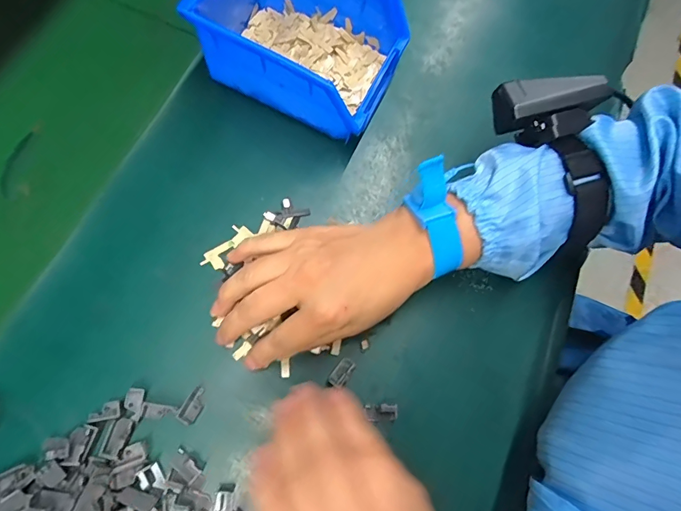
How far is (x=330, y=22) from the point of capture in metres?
0.350

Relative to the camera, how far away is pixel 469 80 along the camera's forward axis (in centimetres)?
37.8

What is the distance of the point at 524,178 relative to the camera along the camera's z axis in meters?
0.264

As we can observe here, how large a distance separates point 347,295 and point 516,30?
1.122 feet

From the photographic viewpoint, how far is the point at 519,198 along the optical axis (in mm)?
263

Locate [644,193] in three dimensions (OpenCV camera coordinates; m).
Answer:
(0.181, -0.037, 0.250)

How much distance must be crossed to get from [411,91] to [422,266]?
0.603ft

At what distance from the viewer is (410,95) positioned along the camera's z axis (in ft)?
1.214

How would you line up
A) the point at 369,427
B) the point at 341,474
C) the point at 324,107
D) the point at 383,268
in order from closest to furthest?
1. the point at 341,474
2. the point at 369,427
3. the point at 383,268
4. the point at 324,107

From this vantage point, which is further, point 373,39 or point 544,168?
point 373,39

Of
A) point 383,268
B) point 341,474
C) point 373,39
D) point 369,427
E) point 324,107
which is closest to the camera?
point 341,474

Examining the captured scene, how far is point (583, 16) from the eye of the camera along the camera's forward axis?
0.440 meters

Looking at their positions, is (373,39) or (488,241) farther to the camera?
(373,39)

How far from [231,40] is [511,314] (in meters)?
0.279

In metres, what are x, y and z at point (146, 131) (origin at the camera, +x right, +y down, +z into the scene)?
(-0.152, -0.097, 0.332)

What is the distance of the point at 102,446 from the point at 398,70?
14.41 inches

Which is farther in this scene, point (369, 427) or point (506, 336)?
point (506, 336)

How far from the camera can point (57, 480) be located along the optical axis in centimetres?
24.0

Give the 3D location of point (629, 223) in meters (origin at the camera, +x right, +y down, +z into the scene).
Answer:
(0.177, -0.019, 0.259)

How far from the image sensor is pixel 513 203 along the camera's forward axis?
0.263 m

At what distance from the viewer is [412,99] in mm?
368

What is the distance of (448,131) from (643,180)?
0.503ft

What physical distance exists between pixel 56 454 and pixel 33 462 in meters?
0.020
